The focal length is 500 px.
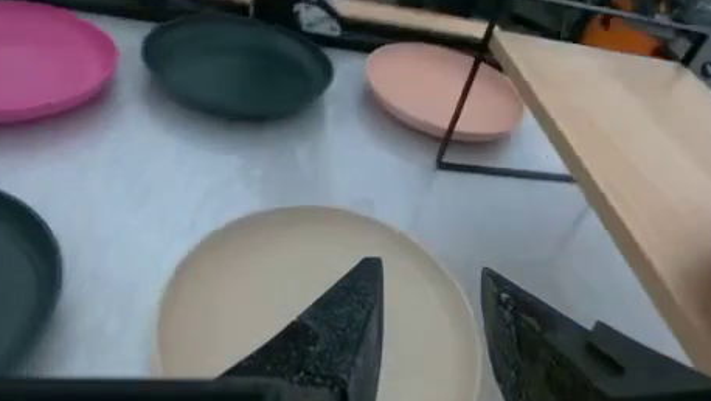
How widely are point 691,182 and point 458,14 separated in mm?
2761

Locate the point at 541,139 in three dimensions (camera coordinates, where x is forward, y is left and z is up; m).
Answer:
(0.567, -0.213, 0.071)

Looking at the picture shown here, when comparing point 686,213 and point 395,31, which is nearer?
point 686,213

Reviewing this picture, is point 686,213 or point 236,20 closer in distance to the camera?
point 686,213

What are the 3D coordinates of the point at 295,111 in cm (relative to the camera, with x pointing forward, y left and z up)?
(49.0, 5.7, 8.7)

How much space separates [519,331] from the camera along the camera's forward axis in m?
0.081

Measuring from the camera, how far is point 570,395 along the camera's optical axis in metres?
0.065

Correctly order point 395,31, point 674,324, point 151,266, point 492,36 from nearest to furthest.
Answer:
point 674,324 → point 151,266 → point 492,36 → point 395,31

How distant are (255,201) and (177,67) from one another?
197 millimetres

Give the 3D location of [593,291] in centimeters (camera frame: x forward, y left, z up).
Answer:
(40.8, -19.7, -7.5)

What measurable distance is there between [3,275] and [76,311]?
0.151 feet

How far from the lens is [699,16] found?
2957 millimetres

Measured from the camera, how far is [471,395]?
1.012 feet

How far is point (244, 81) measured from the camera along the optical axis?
521 mm

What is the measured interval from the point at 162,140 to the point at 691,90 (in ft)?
1.451

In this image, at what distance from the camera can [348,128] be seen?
0.507 meters

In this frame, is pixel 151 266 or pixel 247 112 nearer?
pixel 151 266

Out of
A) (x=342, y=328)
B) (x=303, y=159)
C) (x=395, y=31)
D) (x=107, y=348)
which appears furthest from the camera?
(x=395, y=31)

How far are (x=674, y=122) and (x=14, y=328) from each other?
433mm

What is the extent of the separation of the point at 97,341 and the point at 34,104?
0.211 meters

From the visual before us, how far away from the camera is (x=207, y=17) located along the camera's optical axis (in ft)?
1.847

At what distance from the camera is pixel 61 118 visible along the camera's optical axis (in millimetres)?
427

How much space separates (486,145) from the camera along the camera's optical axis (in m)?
0.534
